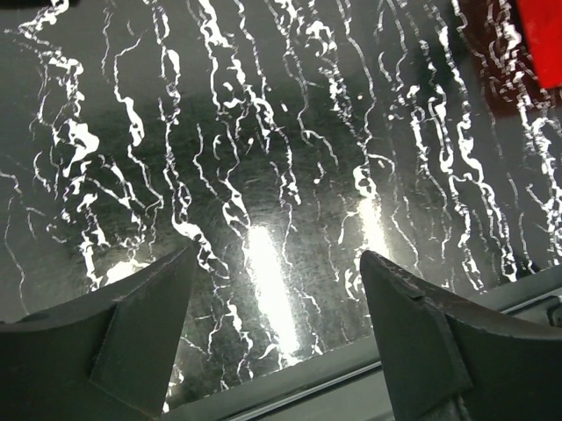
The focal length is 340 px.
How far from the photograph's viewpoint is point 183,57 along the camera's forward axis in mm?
382

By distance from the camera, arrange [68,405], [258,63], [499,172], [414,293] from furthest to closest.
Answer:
[499,172]
[258,63]
[414,293]
[68,405]

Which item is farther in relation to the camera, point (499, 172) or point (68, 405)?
point (499, 172)

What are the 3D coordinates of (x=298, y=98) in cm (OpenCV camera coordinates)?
(1.9, -13.9, 41.3)

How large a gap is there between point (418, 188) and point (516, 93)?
0.763 feet

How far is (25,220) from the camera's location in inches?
12.96

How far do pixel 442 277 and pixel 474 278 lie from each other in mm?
52

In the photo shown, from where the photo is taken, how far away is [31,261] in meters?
0.33

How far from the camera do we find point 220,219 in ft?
1.23

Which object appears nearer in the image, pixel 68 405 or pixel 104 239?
pixel 68 405

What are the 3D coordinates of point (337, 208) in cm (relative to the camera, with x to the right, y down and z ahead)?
(6.6, -0.7, 41.3)

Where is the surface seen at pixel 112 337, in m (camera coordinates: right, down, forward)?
(-0.040, 0.029, 0.079)

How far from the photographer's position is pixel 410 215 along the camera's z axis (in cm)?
43.9

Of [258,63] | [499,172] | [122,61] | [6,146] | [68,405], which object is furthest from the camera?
[499,172]

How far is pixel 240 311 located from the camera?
0.37m

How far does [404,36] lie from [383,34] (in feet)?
0.11

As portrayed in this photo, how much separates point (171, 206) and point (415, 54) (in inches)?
14.93

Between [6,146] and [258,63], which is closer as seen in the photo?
[6,146]

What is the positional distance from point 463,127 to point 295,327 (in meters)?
0.35

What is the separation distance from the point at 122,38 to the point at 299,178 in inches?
9.70

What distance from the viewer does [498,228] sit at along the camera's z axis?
47.4 centimetres

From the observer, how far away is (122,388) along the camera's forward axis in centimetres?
8.5

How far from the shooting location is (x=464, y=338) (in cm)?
6.9
